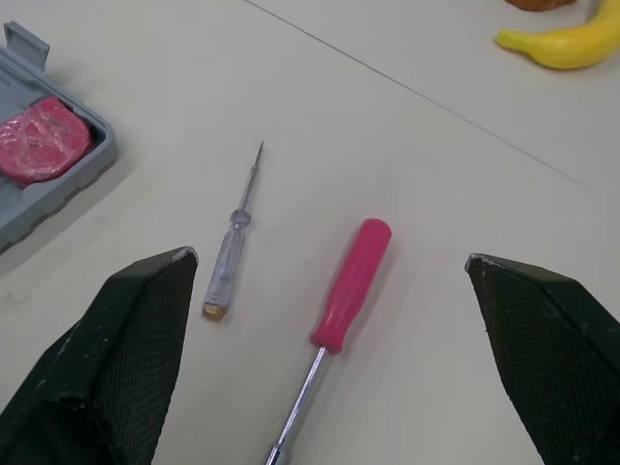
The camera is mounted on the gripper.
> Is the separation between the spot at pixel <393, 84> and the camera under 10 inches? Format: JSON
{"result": false}
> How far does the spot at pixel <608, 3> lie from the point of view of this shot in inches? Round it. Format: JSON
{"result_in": 15}
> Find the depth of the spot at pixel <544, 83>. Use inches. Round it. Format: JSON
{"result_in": 15}
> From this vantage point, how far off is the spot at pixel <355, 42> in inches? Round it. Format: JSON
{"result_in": 14}
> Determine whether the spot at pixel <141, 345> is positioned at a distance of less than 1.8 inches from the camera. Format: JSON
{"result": false}
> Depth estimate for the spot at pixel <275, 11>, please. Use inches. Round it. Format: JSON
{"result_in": 14}
